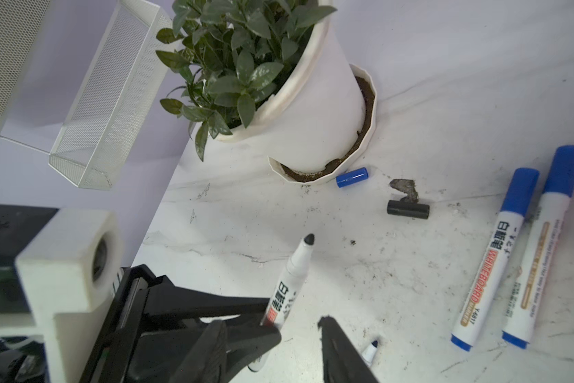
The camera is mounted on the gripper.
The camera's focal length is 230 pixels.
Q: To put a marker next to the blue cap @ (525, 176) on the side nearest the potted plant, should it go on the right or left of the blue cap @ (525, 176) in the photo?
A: left
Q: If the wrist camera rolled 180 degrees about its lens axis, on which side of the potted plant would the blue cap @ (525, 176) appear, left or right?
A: left
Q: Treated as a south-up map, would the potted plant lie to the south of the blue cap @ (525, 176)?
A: yes
